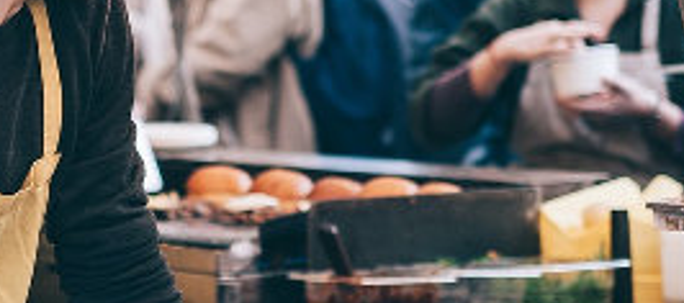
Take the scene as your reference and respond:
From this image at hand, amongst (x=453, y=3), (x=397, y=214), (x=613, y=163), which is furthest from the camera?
(x=453, y=3)

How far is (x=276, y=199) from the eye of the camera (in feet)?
13.2

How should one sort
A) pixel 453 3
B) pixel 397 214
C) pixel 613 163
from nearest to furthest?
pixel 397 214, pixel 613 163, pixel 453 3

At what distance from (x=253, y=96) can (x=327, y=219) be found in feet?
9.36

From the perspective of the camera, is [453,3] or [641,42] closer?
[641,42]

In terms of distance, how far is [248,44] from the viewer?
6132 millimetres

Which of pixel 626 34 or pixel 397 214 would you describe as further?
pixel 626 34

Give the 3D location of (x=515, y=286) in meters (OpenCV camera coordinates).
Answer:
(0.28, 0.22, 3.44)

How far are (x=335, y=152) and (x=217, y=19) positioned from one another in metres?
0.62

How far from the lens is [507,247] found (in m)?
3.65

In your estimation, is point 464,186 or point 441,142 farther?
point 441,142

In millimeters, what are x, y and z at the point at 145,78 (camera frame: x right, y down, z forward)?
(-585, -218, 6247)

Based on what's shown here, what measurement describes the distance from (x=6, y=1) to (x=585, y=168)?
2635 mm

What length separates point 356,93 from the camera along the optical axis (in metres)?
6.34

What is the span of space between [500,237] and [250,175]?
0.86m

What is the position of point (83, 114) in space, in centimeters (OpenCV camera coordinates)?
(-32, -5, 263)

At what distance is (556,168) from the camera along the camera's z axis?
4957mm

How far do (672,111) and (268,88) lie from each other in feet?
6.10

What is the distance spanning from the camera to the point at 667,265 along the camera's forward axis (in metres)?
3.40

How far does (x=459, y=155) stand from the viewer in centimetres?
635

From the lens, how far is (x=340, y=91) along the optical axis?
20.7 feet

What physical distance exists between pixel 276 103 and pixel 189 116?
36cm

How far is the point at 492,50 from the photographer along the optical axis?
4.89 metres
